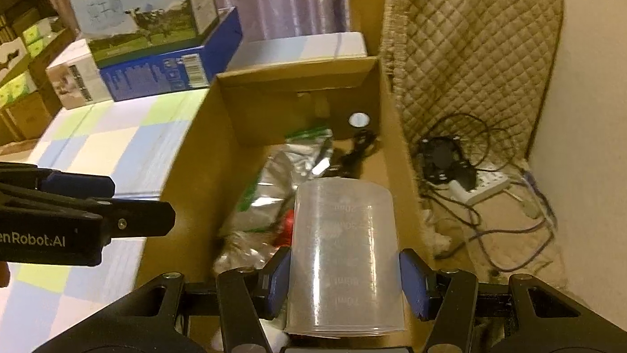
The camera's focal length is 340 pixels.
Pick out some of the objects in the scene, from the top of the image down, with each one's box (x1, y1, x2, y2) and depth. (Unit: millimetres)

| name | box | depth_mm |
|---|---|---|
| blue cardboard box | [99, 8, 242, 101] | 568 |
| white cardboard box | [46, 39, 111, 109] | 555 |
| brown cardboard box | [137, 58, 425, 284] | 433 |
| black power adapter | [418, 136, 477, 191] | 803 |
| white power strip | [448, 171, 511, 206] | 779 |
| red object | [273, 209, 294, 247] | 321 |

